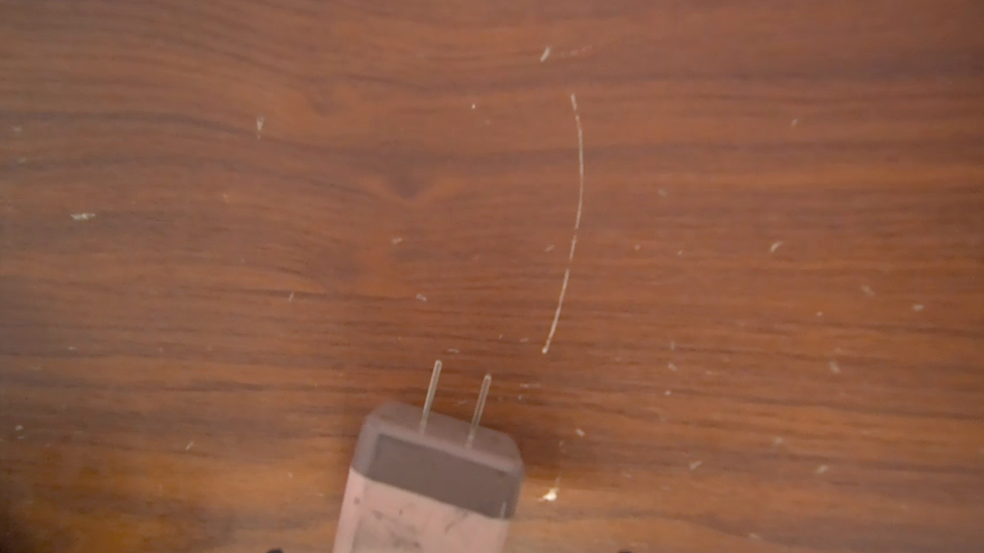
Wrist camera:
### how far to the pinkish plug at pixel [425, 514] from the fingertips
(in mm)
9mm

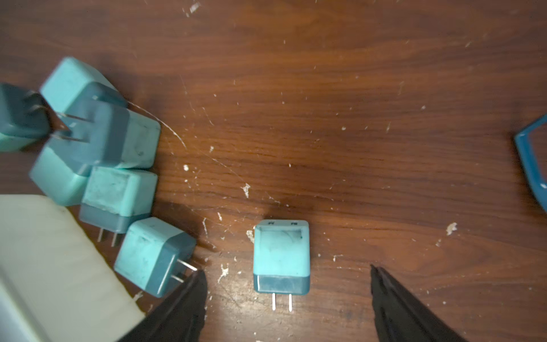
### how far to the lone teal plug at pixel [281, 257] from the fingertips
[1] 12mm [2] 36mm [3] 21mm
2

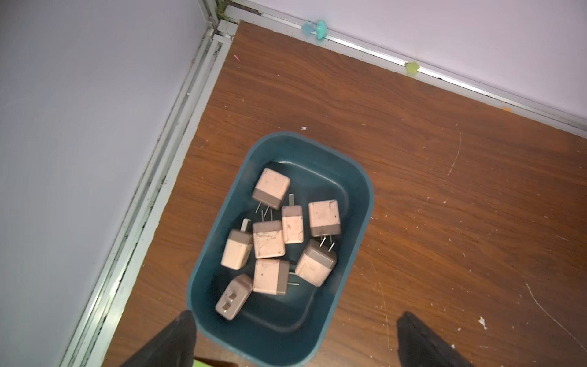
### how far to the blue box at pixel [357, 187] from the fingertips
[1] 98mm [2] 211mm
2

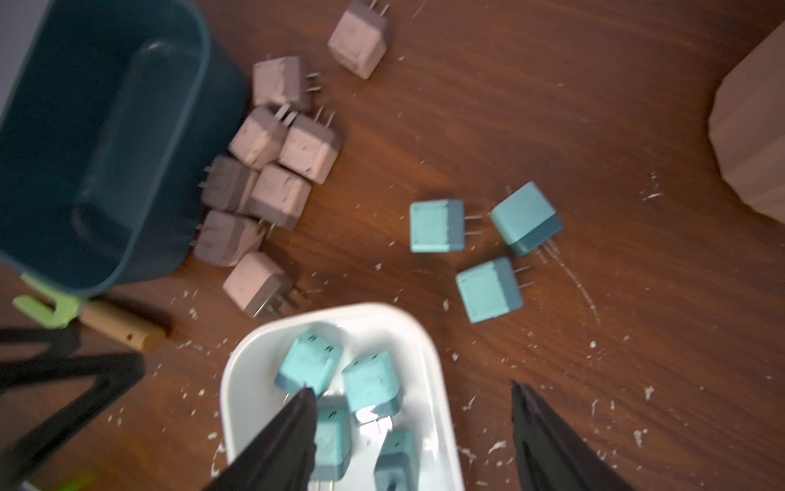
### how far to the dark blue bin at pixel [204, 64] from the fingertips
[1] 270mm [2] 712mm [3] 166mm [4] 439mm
1

